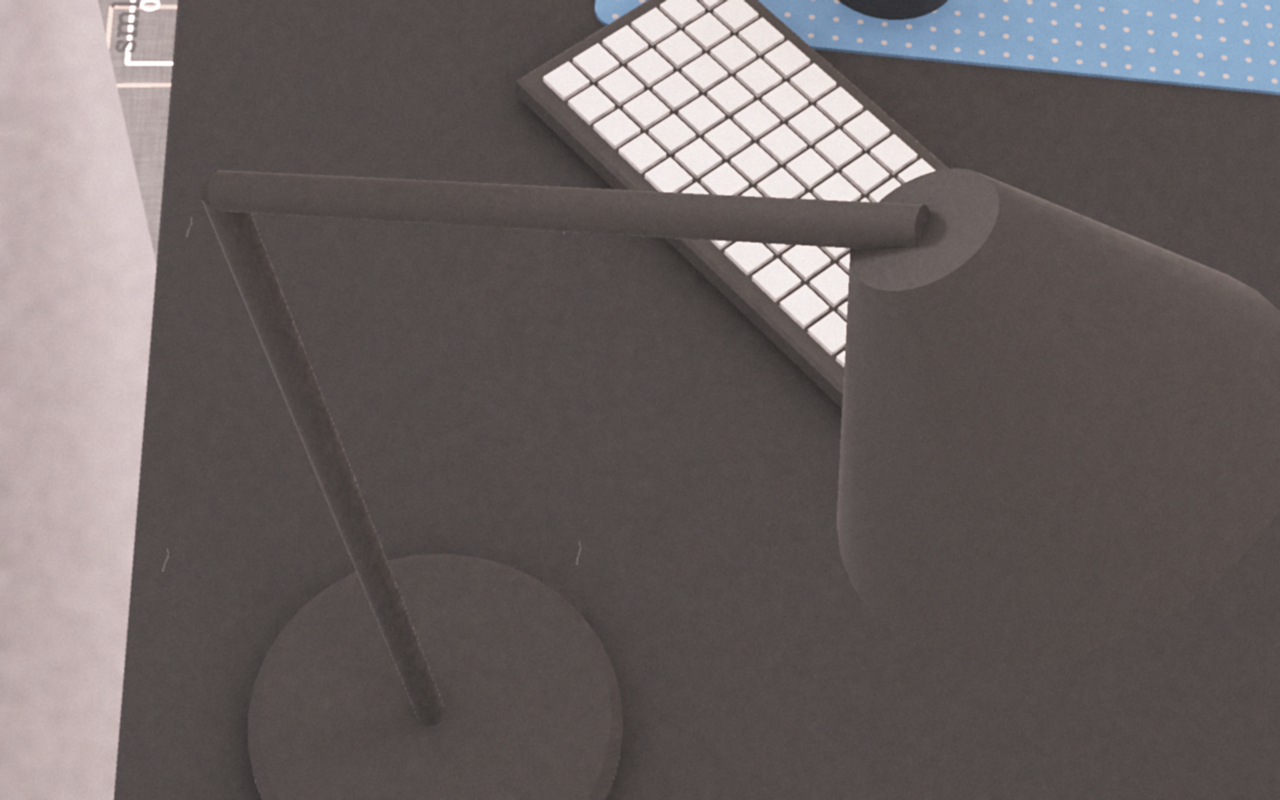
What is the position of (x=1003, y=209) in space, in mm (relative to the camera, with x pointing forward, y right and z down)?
(535, 88, -46)

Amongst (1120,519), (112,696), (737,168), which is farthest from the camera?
(112,696)

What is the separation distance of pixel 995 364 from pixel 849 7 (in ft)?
2.097

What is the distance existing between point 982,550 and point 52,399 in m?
0.986

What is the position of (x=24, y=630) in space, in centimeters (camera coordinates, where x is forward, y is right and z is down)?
(132.6, -36.7, 13.8)

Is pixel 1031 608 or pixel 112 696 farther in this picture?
pixel 112 696

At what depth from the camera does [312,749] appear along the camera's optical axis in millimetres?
894

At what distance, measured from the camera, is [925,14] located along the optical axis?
3.749 ft

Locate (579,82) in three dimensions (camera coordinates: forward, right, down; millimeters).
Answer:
(1085, -30, -155)

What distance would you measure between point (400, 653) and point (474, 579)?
3.56 inches

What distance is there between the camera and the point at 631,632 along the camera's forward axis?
37.39 inches

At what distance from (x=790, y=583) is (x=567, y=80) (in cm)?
28.3

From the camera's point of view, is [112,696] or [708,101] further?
[112,696]

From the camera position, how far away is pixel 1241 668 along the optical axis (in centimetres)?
95.7

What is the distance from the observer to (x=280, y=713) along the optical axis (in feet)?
2.958

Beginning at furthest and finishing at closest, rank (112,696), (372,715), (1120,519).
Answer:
1. (112,696)
2. (372,715)
3. (1120,519)

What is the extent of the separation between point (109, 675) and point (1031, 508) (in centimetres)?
120.2

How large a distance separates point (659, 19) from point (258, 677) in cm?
39.8

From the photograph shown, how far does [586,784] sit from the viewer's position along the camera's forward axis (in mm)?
893

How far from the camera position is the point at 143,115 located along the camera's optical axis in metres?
2.041

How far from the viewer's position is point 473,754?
2.942ft

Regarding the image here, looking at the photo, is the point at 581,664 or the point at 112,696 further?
the point at 112,696

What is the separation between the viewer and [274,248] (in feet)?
3.430
